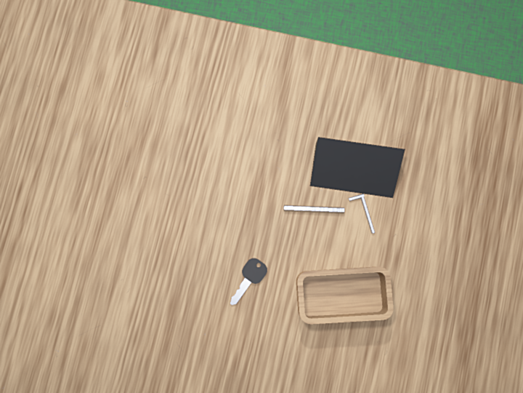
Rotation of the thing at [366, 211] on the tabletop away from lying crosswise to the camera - 74 deg
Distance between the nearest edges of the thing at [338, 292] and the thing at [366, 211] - 0.032 metres
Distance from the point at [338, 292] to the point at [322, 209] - 0.081 metres
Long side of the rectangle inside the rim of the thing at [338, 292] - 0.075 metres
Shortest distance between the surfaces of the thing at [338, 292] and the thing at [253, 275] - 0.029 metres
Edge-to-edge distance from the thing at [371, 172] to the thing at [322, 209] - 0.017 metres
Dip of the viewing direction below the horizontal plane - 82 deg
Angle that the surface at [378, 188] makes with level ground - 33 deg
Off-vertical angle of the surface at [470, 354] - 90 deg
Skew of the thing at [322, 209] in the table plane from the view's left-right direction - 3 deg
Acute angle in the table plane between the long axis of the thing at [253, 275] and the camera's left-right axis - 54 deg
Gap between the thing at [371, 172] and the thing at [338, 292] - 0.069 metres
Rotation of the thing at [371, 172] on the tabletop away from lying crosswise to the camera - 9 deg
